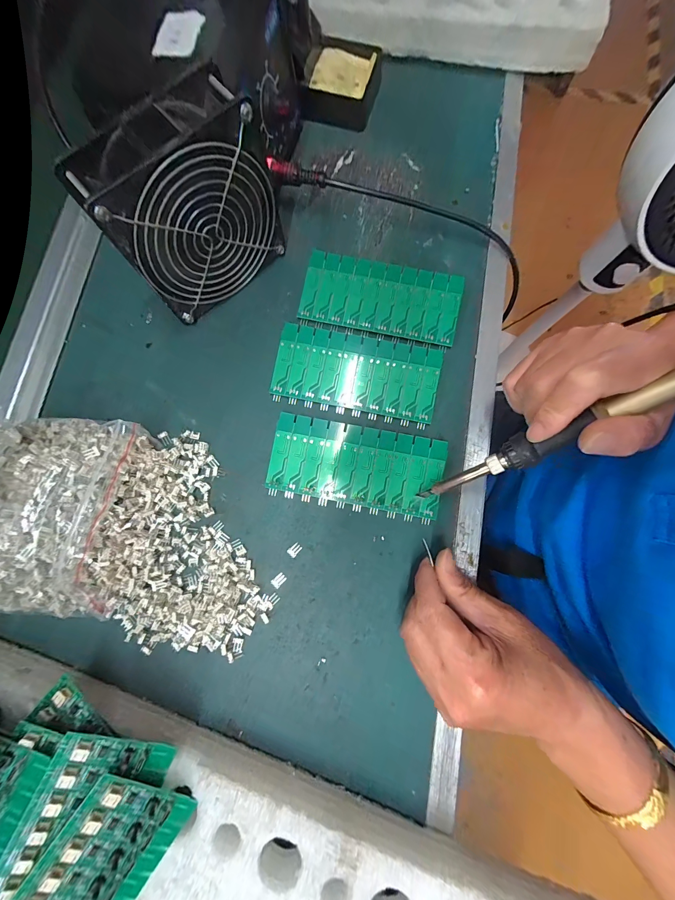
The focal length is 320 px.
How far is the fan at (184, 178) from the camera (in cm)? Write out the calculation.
Endpoints: (123, 114), (249, 284)
Real size ≈ 15.9 cm
Apparent size = √((249 − 123)² + (284 − 114)²) = 212 px
Depth = focal length × real size ÷ apparent size = 320 × 15.9 ÷ 212 = 24.0 cm
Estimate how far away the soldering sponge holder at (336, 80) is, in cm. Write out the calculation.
Endpoints: (350, 42), (330, 125)
Real size ≈ 8.5 cm
Apparent size = √((350 − 330)² + (125 − 42)²) = 85 px
Depth = focal length × real size ÷ apparent size = 320 × 8.5 ÷ 85 = 32.0 cm
